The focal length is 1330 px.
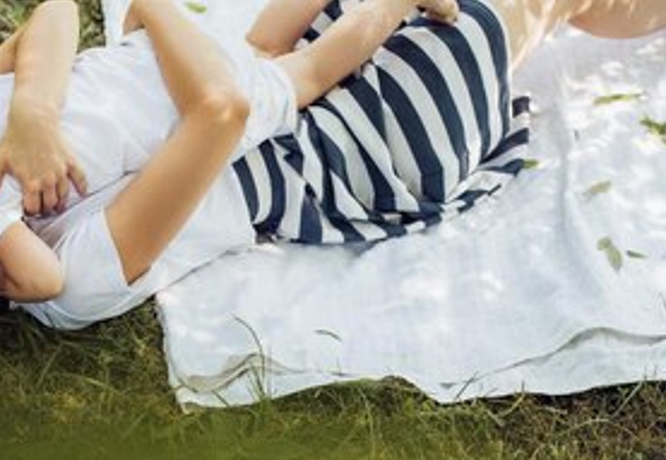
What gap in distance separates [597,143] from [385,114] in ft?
2.37

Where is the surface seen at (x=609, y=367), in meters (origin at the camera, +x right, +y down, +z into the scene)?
(0.69, 0.34, 3.31)

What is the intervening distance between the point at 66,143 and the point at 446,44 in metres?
1.00

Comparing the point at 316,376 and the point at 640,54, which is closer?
the point at 316,376

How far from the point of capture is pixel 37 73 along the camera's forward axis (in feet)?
10.8

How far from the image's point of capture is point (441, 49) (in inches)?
135

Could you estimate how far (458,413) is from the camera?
325 cm

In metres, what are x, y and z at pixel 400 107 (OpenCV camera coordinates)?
(0.18, -0.32, 3.45)

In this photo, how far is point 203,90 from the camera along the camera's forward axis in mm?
3190

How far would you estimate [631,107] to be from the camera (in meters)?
3.93

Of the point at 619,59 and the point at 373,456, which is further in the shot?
the point at 619,59

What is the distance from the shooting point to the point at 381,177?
3.52m

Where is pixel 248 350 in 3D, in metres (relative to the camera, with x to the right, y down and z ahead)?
(-0.21, 0.30, 3.32)

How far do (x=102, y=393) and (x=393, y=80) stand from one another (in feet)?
3.57

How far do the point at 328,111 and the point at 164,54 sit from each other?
463 millimetres

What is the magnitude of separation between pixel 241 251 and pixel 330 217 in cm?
26

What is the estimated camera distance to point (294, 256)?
3.59m

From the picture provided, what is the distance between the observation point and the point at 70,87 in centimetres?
336

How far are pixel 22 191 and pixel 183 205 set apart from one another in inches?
14.8

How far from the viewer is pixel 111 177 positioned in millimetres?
3307
